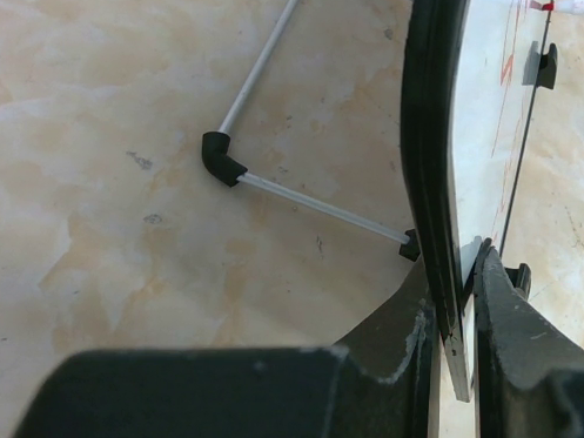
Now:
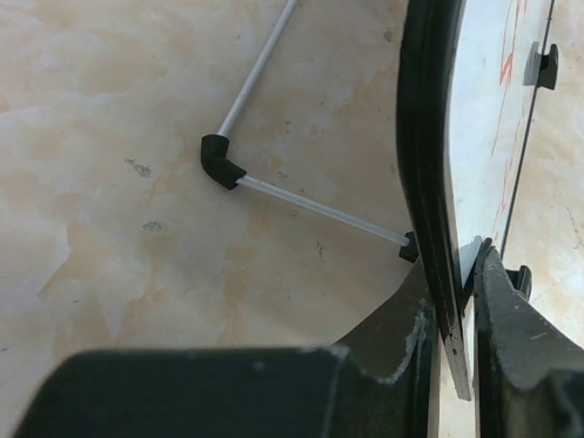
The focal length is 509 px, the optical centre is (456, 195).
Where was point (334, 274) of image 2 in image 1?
[333, 269]
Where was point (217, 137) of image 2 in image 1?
[219, 135]
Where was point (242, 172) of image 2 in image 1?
[243, 169]
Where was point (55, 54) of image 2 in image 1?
[58, 47]
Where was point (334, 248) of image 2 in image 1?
[334, 243]
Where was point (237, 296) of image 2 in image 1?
[237, 289]
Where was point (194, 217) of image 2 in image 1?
[195, 211]
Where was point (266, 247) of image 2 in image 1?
[266, 241]
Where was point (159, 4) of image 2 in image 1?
out of view
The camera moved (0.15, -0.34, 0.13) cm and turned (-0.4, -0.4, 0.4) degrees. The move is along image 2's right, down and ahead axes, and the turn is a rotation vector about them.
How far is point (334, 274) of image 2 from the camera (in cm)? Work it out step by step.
In image 1: (333, 269)
Lens distortion: small
Without the rotation = (333, 269) rotated by (0.4, 0.4, -0.4) degrees = (337, 266)
Parallax in y = 266 - 274 = -8 px, too small to triangulate
Depth by eye ≈ 23.7 cm
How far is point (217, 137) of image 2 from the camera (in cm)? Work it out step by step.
In image 1: (219, 135)
Lens distortion: small
Without the rotation = (219, 135) rotated by (0.4, 0.4, -0.4) degrees = (223, 133)
Parallax in x = 223 - 217 = 6 px, too small to triangulate
Depth by eye ≈ 22.5 cm
